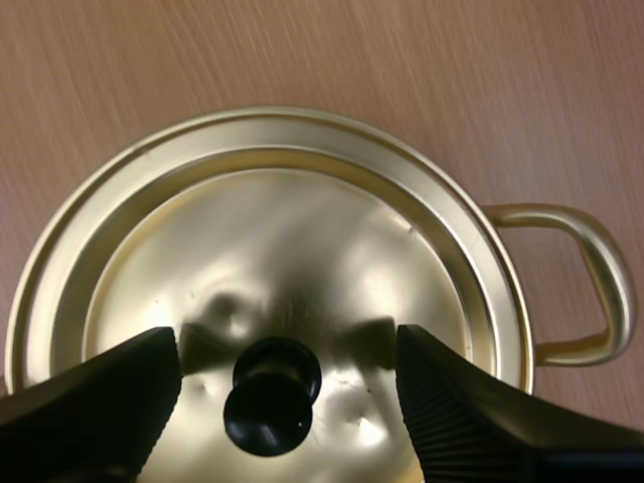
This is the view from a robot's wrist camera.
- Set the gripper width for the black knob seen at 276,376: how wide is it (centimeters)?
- 2.0 cm
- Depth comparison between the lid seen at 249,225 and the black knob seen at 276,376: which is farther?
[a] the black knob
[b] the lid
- [b] the lid
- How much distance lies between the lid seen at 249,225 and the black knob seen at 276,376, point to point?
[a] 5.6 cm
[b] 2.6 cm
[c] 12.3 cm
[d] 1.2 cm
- [a] 5.6 cm
